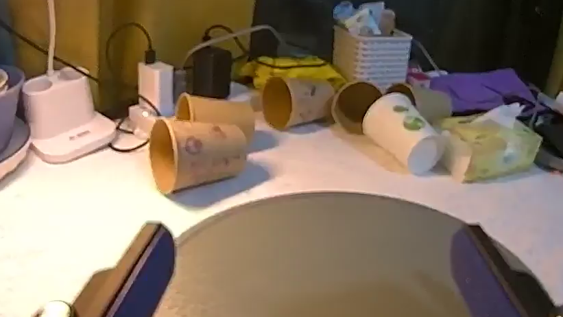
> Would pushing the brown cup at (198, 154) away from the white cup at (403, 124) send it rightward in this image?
no
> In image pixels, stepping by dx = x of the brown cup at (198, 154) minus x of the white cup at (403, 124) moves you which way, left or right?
left
